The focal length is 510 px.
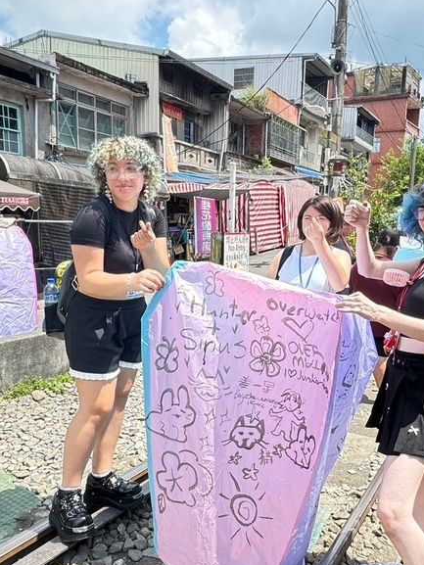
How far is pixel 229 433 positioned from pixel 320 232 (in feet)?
4.59

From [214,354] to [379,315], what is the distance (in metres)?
0.85

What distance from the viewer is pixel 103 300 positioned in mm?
2890

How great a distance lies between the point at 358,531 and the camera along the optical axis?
3.17 m

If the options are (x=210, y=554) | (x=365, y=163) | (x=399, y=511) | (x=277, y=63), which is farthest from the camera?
(x=277, y=63)

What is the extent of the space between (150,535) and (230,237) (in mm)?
7689

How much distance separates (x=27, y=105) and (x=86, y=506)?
15.0 m

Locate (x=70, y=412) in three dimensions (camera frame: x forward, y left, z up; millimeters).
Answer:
(5428, 1469, -1375)

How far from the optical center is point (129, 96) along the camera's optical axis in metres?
20.1

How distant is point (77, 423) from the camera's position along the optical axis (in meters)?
2.91

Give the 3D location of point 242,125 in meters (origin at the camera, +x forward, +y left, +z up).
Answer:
(28.29, -1.70, 8.32)

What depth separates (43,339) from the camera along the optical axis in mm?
6244

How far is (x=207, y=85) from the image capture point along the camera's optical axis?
79.9 feet

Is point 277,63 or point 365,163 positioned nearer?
point 365,163

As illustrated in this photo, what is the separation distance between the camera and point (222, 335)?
251 cm

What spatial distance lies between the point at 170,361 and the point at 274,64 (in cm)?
3341

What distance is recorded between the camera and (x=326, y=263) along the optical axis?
315 cm

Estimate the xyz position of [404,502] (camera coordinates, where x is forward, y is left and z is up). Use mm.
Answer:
(2053, -822, -939)

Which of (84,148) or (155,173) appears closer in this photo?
(155,173)

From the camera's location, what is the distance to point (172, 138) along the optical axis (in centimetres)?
1915

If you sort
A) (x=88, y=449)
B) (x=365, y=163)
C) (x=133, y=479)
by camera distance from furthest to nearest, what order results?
(x=365, y=163), (x=133, y=479), (x=88, y=449)

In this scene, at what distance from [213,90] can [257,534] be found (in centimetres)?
2459

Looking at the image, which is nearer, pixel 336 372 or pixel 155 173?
pixel 336 372
